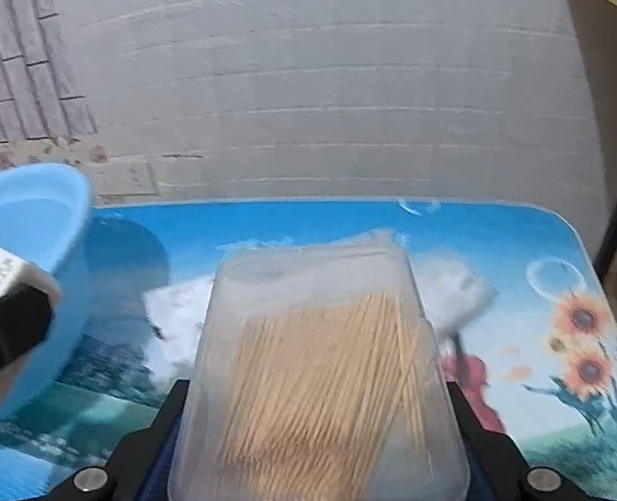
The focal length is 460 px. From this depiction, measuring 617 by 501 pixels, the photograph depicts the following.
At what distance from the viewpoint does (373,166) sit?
0.875 metres

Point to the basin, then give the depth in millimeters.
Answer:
(13, 218), 366 millimeters

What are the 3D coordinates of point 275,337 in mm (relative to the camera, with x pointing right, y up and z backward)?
(-9, -23, -121)

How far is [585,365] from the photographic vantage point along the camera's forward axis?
261mm

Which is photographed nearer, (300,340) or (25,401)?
(300,340)

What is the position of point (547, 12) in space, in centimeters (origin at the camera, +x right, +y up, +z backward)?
(38.7, 39.4, -60.7)

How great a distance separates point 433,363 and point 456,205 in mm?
327

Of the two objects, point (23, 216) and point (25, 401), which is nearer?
point (25, 401)

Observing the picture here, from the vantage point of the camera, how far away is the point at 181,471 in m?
0.088

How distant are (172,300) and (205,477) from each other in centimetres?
23.3

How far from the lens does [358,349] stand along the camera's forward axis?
0.114m

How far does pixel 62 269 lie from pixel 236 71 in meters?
0.638

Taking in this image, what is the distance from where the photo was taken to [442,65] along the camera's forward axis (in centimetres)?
71.5

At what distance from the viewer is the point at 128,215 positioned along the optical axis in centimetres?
45.1

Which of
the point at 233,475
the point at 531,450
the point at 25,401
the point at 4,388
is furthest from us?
the point at 25,401

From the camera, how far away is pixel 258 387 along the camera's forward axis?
10.9cm

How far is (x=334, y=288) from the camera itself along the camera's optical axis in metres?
0.130

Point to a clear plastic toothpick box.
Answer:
(325, 391)

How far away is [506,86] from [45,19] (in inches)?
35.16
